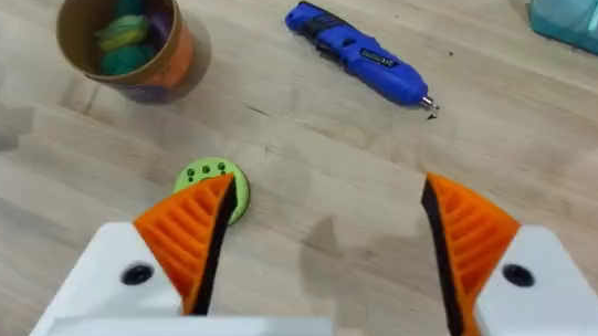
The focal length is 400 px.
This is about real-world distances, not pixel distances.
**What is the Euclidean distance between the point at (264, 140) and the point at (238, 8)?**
0.19 metres

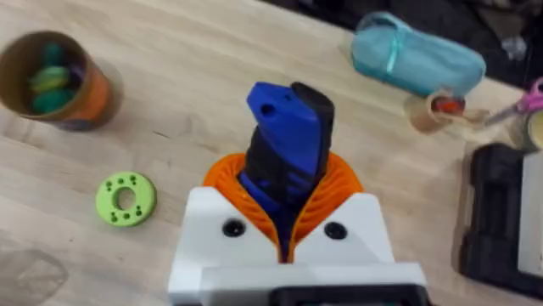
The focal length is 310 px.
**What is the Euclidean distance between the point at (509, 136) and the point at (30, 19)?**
0.92 metres

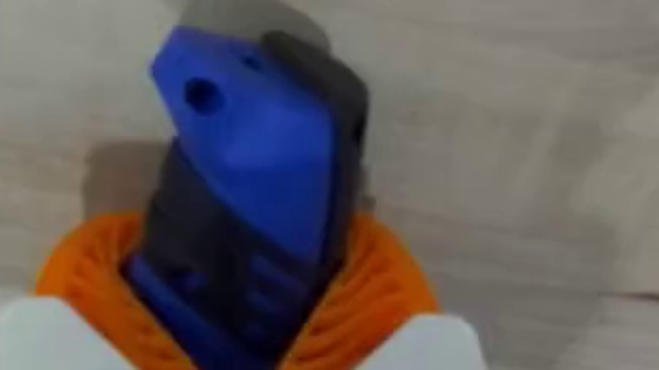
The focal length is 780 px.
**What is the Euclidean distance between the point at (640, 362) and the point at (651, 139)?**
0.07 metres

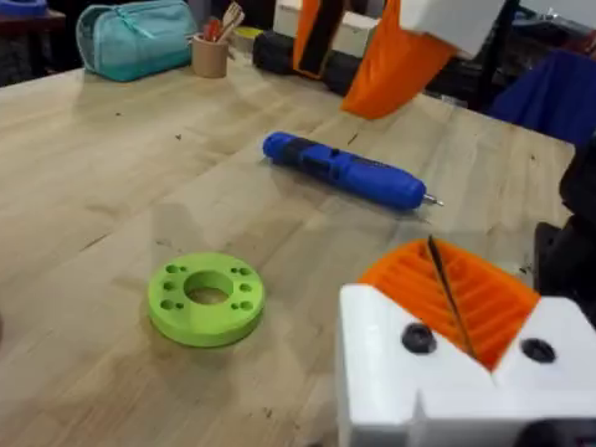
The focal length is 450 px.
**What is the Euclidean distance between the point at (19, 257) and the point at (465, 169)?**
0.56 metres

